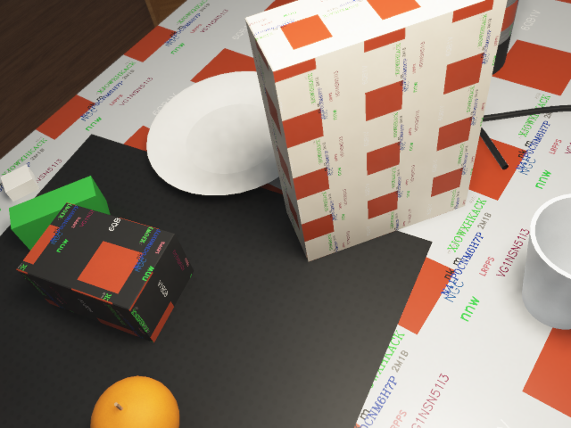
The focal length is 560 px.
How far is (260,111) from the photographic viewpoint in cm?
63.8

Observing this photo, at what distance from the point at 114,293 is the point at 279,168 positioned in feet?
0.56

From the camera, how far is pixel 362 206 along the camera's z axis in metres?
0.47

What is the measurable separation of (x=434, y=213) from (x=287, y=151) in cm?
18.9

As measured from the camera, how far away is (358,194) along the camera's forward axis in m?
0.46

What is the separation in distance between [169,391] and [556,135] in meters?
0.44

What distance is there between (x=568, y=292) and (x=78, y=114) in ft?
1.86

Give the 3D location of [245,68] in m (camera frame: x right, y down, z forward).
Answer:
(-0.050, -0.182, 0.696)

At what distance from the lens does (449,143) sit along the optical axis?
17.65 inches

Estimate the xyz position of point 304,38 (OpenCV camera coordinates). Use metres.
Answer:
(0.012, -0.110, 0.352)

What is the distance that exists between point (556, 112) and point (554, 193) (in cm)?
10.7

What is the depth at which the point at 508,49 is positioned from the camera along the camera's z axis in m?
0.65

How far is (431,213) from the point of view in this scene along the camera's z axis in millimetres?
519

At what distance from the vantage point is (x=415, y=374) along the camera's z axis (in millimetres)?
442

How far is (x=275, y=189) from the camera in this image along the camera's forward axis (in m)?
0.57

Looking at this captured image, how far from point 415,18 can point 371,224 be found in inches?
7.85

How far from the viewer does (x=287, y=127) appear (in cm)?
37.7

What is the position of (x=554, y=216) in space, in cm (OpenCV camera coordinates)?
(20.0, 0.2, 42.6)
